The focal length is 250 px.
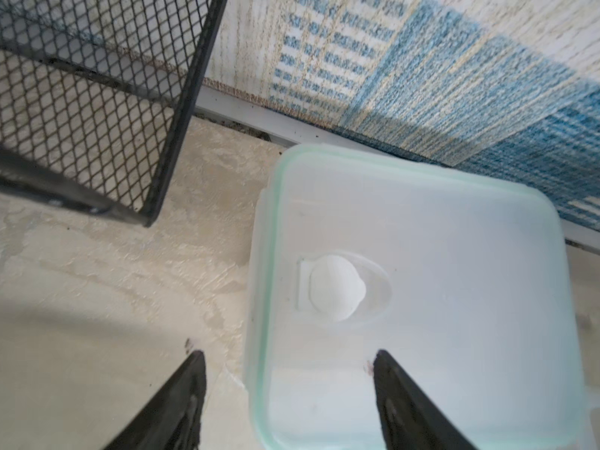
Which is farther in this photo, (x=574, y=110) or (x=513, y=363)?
(x=574, y=110)

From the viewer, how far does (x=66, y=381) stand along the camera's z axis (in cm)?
13.4

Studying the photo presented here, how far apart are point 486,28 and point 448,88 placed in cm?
4.2

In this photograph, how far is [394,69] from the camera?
0.548ft

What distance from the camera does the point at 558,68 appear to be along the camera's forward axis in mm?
155

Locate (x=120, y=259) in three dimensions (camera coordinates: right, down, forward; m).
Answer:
(-0.116, 0.021, 0.159)

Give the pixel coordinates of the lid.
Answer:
[429, 291]

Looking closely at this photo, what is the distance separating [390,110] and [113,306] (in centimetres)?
23.7

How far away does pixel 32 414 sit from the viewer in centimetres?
12.6

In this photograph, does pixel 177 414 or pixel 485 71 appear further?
pixel 485 71

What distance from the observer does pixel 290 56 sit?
0.167 meters

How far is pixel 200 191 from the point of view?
18.2 cm

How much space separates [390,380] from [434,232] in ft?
0.279

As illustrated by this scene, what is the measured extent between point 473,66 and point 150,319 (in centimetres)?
25.3

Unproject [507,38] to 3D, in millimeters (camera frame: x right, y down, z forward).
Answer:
(115, -97, 142)

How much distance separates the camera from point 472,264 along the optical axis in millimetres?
143

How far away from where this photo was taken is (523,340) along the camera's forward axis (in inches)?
5.73

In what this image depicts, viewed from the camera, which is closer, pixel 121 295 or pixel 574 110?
pixel 121 295
